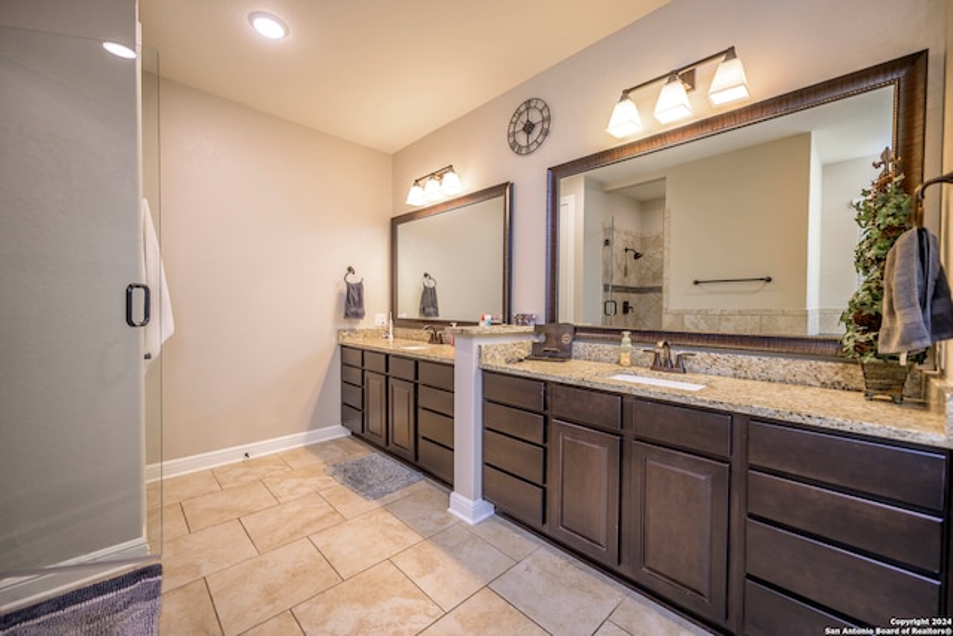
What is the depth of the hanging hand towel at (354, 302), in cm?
351.6
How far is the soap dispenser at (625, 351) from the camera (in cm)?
208.8
